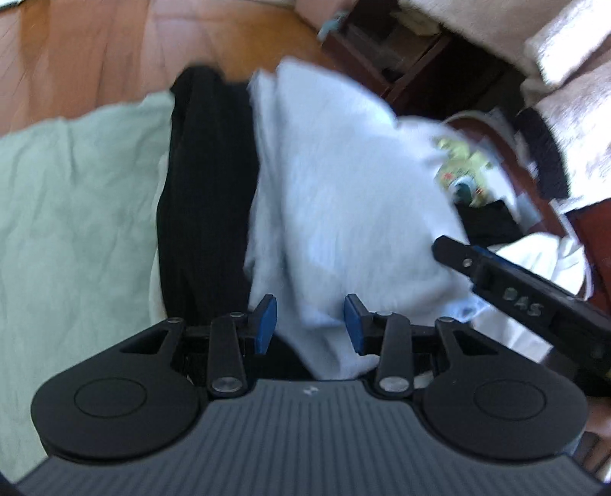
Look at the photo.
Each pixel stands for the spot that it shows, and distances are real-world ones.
the spot at pixel (546, 295) distance from the spot at pixel (74, 297): 363mm
the spot at pixel (500, 179) distance from the spot at pixel (411, 133): 168mm
the spot at pixel (298, 258) distance from the spot at pixel (173, 379): 112mm
the spot at pixel (74, 297) observed depth: 213mm
farther target (the spot at pixel (546, 295), the spot at pixel (298, 258)): The spot at pixel (298, 258)
